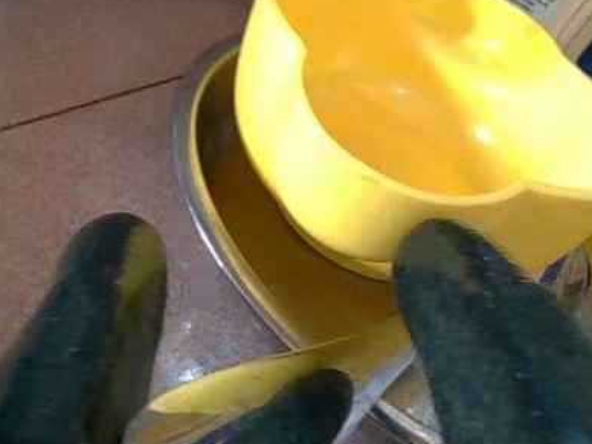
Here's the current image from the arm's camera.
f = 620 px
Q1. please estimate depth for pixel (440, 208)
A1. 10.8 cm

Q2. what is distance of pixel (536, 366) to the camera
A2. 6.5 cm

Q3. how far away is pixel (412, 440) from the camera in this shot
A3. 13.3 cm

